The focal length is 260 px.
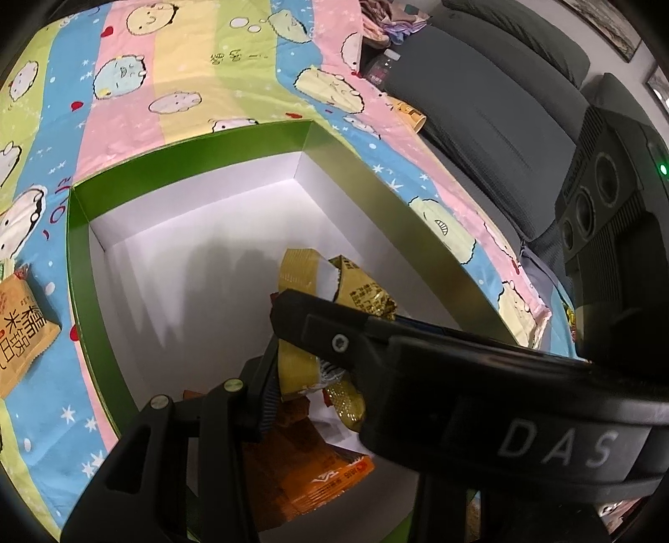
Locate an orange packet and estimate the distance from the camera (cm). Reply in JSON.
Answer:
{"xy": [310, 480], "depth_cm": 8.5}

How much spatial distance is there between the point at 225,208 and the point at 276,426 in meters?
0.175

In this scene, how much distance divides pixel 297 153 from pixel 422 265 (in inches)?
5.93

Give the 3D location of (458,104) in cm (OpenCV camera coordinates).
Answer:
(29.9, -41.2, 47.1)

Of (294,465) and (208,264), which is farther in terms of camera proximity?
(208,264)

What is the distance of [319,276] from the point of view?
9.9cm

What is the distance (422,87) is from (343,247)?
544 mm

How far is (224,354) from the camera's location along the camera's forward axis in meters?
0.146

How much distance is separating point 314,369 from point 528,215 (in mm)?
660

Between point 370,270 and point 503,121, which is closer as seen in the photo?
point 370,270

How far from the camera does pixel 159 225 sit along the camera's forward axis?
0.169m

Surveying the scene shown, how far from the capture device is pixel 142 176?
5.03 inches

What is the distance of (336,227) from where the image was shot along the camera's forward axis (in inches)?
9.20

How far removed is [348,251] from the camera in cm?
22.4

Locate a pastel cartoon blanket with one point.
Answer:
(176, 54)

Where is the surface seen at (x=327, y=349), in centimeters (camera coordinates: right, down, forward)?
(-0.2, 2.2, 7.3)

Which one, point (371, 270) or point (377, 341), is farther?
point (371, 270)

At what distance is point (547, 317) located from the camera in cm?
36.0

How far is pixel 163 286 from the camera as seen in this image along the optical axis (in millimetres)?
151
